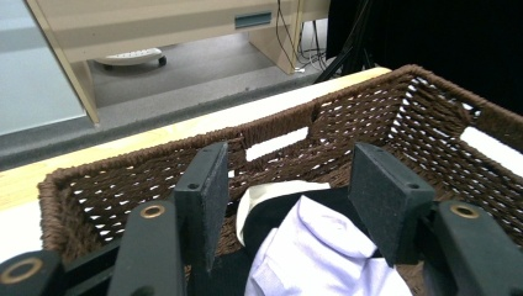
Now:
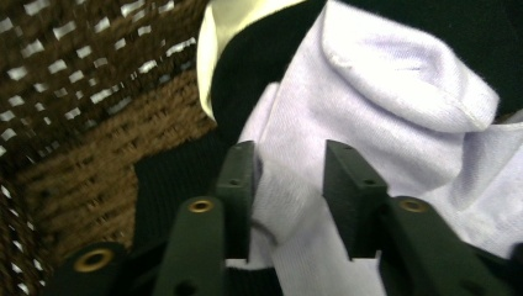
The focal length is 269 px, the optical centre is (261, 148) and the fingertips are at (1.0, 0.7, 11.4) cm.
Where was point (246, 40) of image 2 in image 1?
[263, 206]
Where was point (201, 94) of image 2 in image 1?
[237, 229]
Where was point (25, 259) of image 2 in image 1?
out of view
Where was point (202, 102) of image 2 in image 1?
[238, 234]
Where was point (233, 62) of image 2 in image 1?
[256, 216]
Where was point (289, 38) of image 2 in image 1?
[283, 208]
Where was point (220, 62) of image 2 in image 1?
[249, 215]
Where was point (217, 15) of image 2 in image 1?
[250, 193]
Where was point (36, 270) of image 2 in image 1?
out of view
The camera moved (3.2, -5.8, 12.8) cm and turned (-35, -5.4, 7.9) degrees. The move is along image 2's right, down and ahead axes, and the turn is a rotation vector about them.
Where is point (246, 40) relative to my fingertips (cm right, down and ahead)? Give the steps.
Match in image 1: (263, 206)
Lens distortion: small
Corrected for the turn = (263, 206) rotated by (35, 5.4, -7.9) degrees = (286, 32)
Disparity in x = 286 - 246 = 40 px
Pixels from centre = 286 - 261 = 25 px
Depth = (focal length * move right - pixels from centre * move ahead) / disparity = (269 * 3.2 - 25 * 12.8) / 40 = (860.8 - 320) / 40 = 540.8 / 40 = 13.5 cm
Right of the camera = (x - centre x) * depth / focal length = (246 - 261) * 13.5 / 269 = -0.8 cm
Down from the camera = (y - centre y) * depth / focal length = (40 - 148) * 13.5 / 269 = -5.4 cm
From the fingertips = (right, down, depth) - fingertips = (-0.8, -5.4, 13.5) - (1.0, 0.7, 11.4) = (-1.8, -6.1, 2.1) cm
Between the fingers? no
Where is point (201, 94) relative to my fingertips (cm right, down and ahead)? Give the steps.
Match in image 1: (237, 229)
Lens distortion: small
Corrected for the turn = (237, 229) rotated by (35, 5.4, -7.9) degrees = (263, 61)
Disparity in x = 263 - 201 = 62 px
Pixels from centre = 263 - 261 = 2 px
Depth = (focal length * move right - pixels from centre * move ahead) / disparity = (269 * 3.2 - 2 * 12.8) / 62 = (860.8 - 25.6) / 62 = 835.2 / 62 = 13.5 cm
Right of the camera = (x - centre x) * depth / focal length = (201 - 261) * 13.5 / 269 = -3.0 cm
Down from the camera = (y - centre y) * depth / focal length = (94 - 148) * 13.5 / 269 = -2.7 cm
From the fingertips = (right, down, depth) - fingertips = (-3.0, -2.7, 13.5) - (1.0, 0.7, 11.4) = (-4.0, -3.4, 2.1) cm
Between the fingers? no
